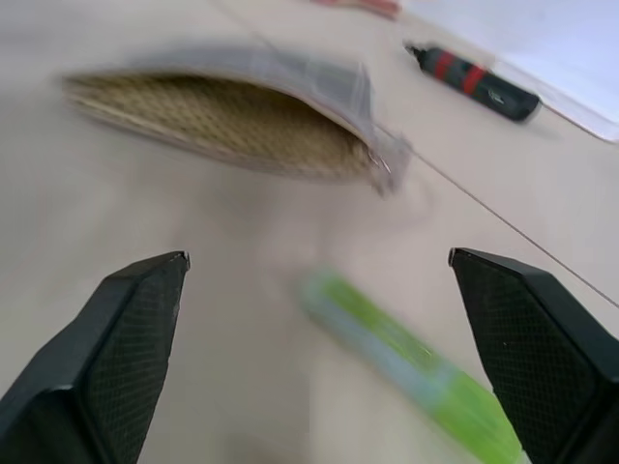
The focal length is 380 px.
Find the real distance, not the image one, between point column 505, row 103 and point column 480, row 266. In cm, please. Digits only. Answer: 40.0
Looking at this photo, what's the depth of point column 462, row 67 (cm)? Digits only. Answer: 41.7
Find the depth of point column 480, row 266. In cm, please. Digits only. Answer: 8.9
Of the two, point column 429, row 177 and point column 505, row 103, which one is farther back? Answer: point column 505, row 103
Need depth of point column 280, row 164 from the camera. In cm, please. Digits only. Answer: 24.1
I want to know how far point column 472, row 210 is from point column 485, row 86. In cm, please. Digits only. Answer: 21.0
How far does point column 472, row 210 lie from the point of view of this shot (cm)? Digits only. Answer: 28.0
